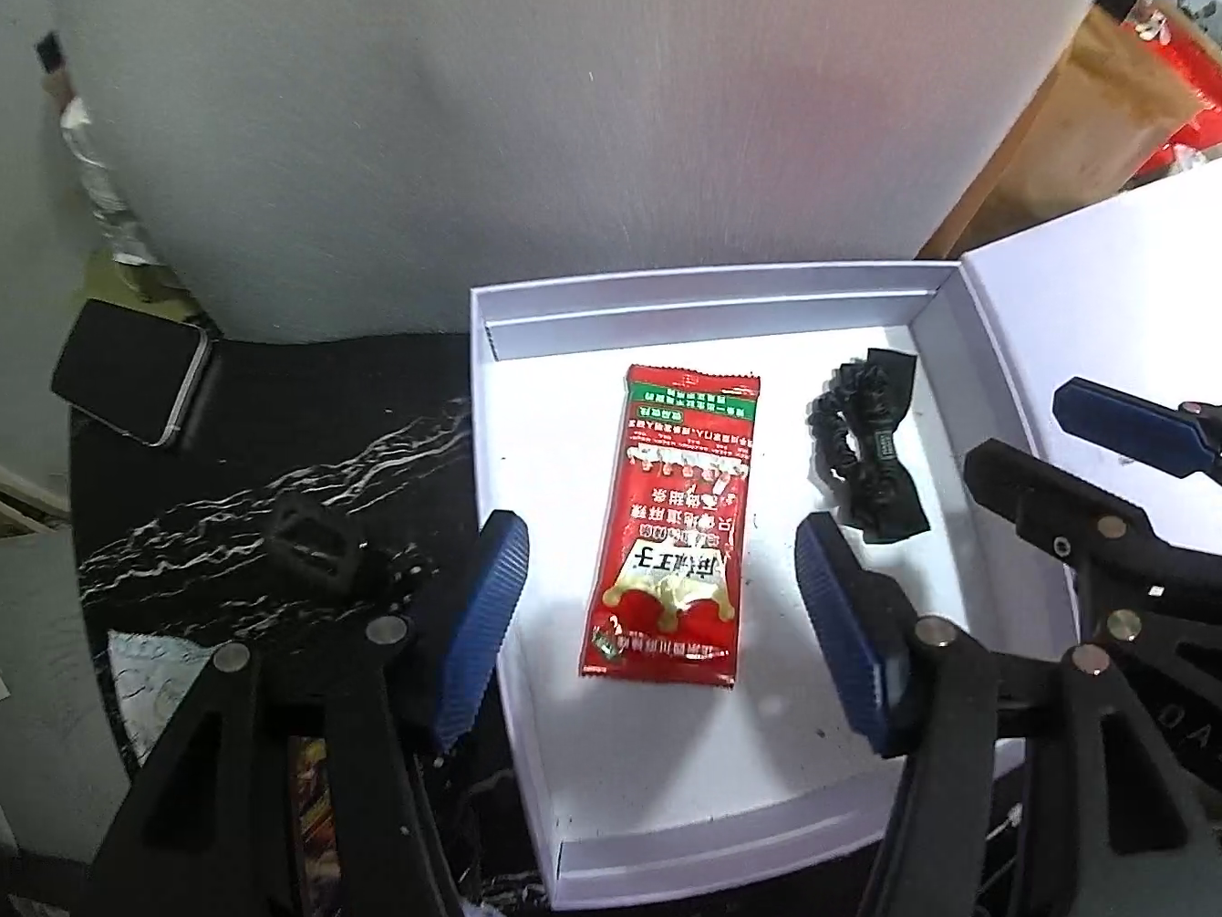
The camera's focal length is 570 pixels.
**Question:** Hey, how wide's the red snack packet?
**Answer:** 5.9 cm or so.

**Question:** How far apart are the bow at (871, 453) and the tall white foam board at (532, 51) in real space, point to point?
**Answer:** It's about 20.9 cm.

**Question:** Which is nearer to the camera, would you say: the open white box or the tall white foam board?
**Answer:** the tall white foam board

